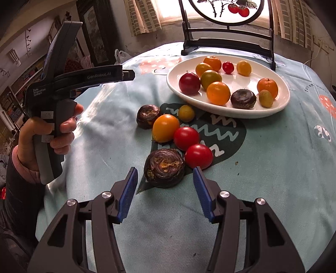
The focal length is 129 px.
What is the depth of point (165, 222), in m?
0.11
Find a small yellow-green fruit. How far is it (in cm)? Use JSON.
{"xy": [185, 113], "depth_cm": 18.3}
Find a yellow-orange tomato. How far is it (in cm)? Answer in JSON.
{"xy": [165, 128], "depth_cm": 16.2}
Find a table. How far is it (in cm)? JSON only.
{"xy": [272, 168], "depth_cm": 11.3}
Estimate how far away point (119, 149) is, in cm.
18.9
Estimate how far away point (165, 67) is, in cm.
35.5
